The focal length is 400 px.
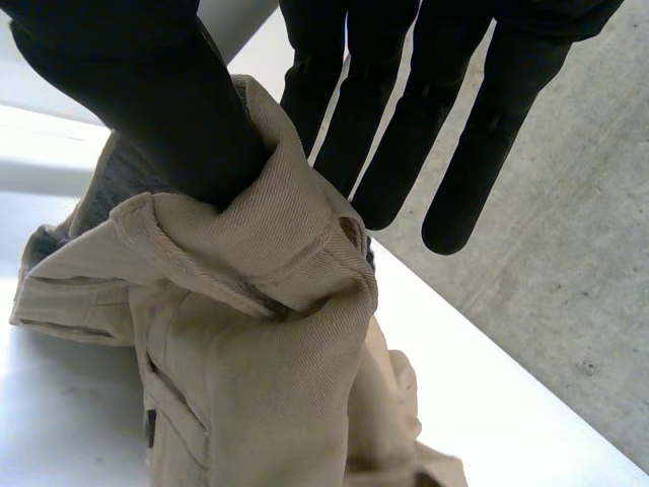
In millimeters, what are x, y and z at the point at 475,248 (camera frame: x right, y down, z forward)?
(301, 15, 779)

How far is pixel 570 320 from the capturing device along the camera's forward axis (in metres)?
0.68

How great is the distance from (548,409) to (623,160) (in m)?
0.41

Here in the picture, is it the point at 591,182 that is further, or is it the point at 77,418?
the point at 591,182

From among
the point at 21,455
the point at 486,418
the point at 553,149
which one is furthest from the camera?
the point at 553,149

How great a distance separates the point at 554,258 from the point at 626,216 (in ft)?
0.40

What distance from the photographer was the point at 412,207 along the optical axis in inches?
33.96

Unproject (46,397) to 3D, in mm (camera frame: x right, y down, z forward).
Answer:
(-178, 102, 256)

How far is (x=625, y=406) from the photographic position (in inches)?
24.76

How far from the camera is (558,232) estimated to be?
688 millimetres

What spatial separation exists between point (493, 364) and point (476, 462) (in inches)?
9.23

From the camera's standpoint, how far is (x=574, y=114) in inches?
26.46

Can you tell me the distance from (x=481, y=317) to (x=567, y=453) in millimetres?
268

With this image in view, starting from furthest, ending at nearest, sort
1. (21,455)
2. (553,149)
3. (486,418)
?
1. (553,149)
2. (486,418)
3. (21,455)

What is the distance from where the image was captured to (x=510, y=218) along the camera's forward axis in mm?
737

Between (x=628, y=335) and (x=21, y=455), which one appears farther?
(x=628, y=335)

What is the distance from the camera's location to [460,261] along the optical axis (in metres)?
0.80

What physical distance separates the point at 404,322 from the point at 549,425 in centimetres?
25.7

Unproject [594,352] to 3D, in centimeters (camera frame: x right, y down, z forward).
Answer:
(45.2, 18.6, 65.3)

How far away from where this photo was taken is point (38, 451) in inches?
9.10

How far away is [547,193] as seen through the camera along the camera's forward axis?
699 mm

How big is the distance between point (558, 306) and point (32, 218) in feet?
2.54

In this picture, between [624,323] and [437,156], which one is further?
[437,156]
